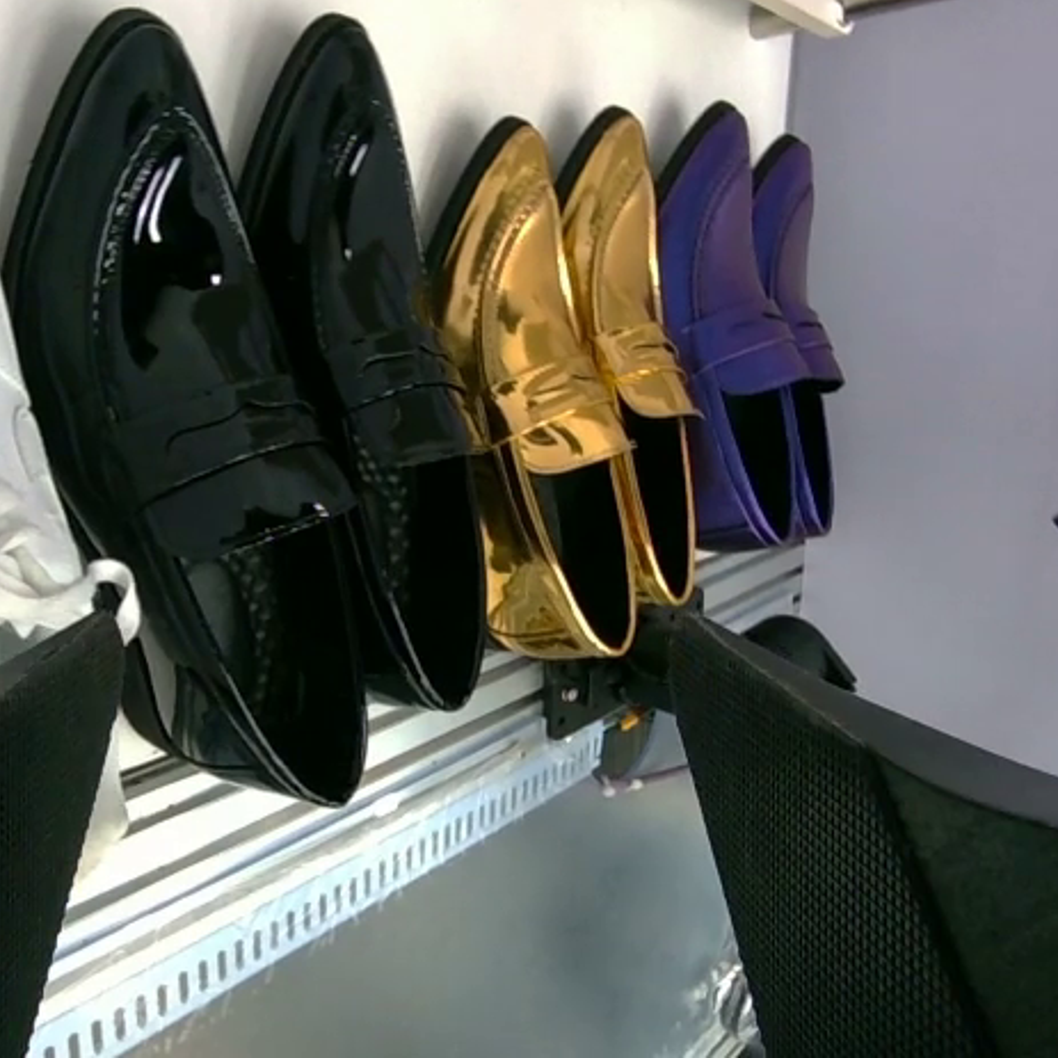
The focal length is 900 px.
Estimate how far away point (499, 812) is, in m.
0.604
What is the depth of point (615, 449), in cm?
47.6
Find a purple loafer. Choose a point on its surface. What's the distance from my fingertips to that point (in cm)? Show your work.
Where the fingertips would meet: at (393, 624), depth ≈ 14.9 cm
Purple loafer: at (734, 339), depth ≈ 58.4 cm
Ahead = object depth − fingertip depth = 58.4 − 14.9 = 43.5 cm
Right of the fingertips ≈ 21.3 cm
Down from the fingertips ≈ -13.3 cm
Total distance = √(ahead² + right² + down²) = √(43.5² + 21.3² + (-13.3)²) = 50.2 cm
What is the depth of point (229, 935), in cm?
45.9
